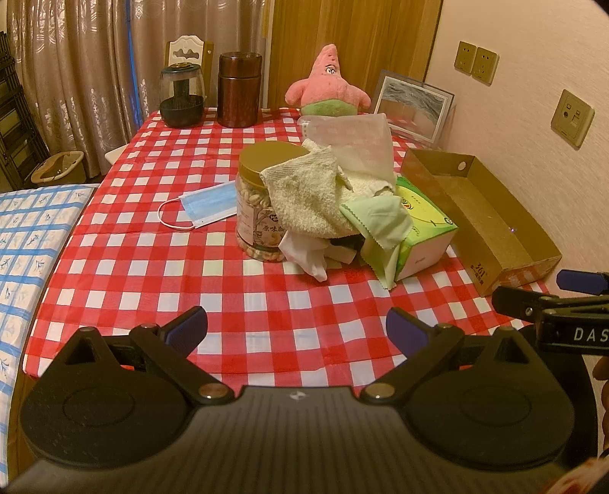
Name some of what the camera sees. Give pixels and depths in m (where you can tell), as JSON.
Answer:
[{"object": "clear plastic jar", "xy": [255, 213]}, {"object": "crumpled white tissue", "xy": [305, 255], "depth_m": 0.330}, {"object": "flat blue face mask", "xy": [206, 203], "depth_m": 0.458}]

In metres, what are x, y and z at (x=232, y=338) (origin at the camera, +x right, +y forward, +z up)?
(-0.071, 0.299, -0.110)

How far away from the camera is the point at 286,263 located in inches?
15.26

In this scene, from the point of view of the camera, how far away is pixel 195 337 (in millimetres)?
122

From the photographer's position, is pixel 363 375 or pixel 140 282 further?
pixel 140 282

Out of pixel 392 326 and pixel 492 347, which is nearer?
pixel 492 347

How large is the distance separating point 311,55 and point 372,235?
0.648 metres

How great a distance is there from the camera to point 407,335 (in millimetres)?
114

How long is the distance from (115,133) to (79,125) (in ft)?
0.974

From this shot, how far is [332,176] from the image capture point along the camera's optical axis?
305mm

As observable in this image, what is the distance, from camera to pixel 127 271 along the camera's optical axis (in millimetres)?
342

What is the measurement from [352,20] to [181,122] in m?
0.558

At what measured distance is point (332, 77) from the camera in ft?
2.137

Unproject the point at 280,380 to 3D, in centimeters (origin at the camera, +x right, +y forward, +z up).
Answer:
(-1.7, 26.9, -14.5)

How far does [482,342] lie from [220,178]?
0.507 meters

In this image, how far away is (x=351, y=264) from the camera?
1.277ft

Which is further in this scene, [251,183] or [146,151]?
[146,151]

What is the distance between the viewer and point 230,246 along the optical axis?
0.398 m
